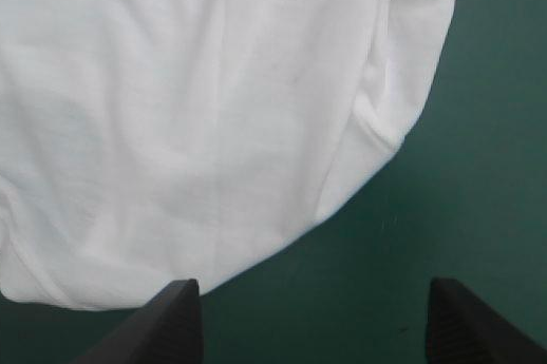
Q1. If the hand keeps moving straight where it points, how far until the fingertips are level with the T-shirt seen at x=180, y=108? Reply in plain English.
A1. Roughly 15.8 centimetres ahead of the tips.

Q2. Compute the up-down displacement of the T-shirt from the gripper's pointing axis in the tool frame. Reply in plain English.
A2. Around 1.3 centimetres up, I think.

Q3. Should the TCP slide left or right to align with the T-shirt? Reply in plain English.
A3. I'd say left.

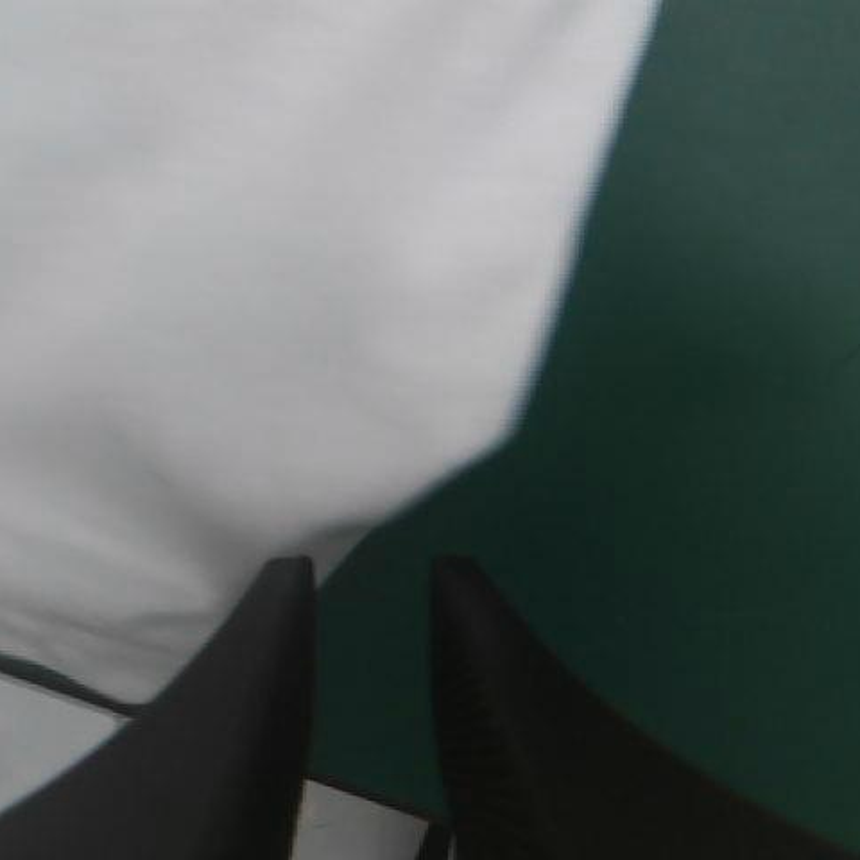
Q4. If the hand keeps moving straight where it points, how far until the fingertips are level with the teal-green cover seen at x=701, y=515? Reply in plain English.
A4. Roughly 2.6 centimetres ahead of the tips.

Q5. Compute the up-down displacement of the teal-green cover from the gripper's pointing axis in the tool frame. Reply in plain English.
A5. Around 0.2 centimetres up, I think.

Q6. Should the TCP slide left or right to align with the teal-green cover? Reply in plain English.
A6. I'd say right.

